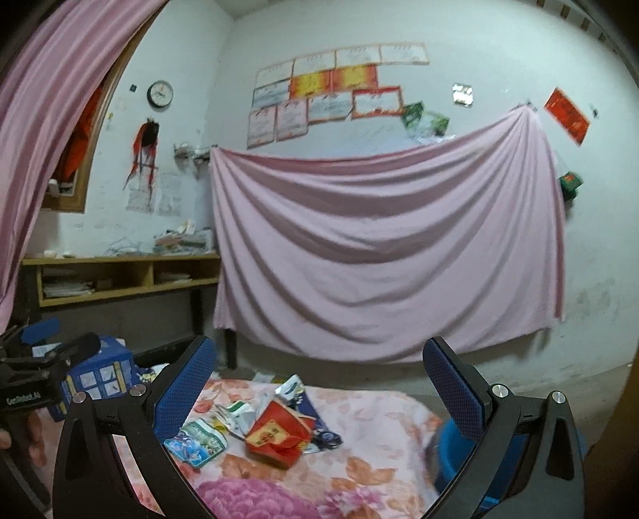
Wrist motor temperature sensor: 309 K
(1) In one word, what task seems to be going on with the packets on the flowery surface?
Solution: Tidying
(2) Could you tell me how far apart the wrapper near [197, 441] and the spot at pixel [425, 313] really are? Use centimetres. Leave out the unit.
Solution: 97.2
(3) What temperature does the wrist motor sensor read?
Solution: 309 K
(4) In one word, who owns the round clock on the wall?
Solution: Unknown
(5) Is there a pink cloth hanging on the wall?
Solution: Yes, a large pink cloth hangs on the wall.
